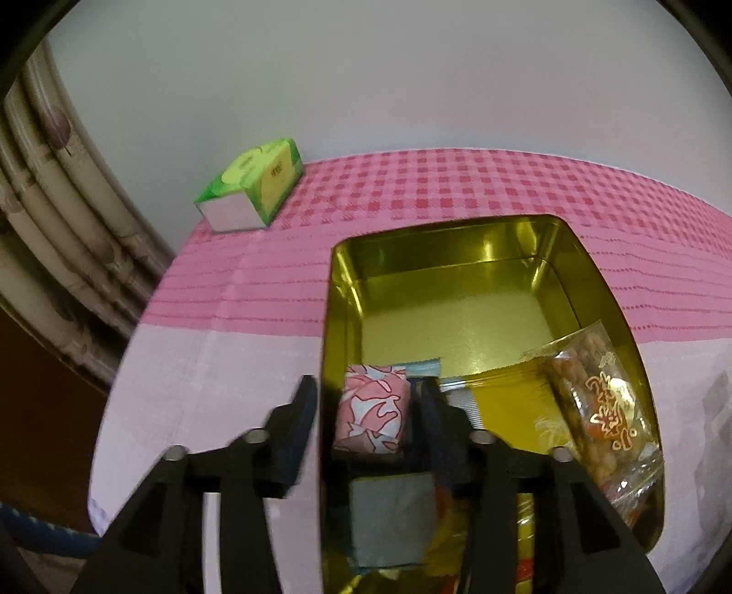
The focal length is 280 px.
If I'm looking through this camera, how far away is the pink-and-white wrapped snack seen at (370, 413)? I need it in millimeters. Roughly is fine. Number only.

121

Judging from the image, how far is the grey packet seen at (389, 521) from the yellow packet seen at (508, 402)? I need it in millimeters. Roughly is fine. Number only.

75

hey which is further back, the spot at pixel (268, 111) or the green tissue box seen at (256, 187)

spot at pixel (268, 111)

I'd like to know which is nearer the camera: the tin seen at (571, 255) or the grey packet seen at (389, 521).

grey packet

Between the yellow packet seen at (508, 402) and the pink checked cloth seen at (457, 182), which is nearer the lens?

yellow packet

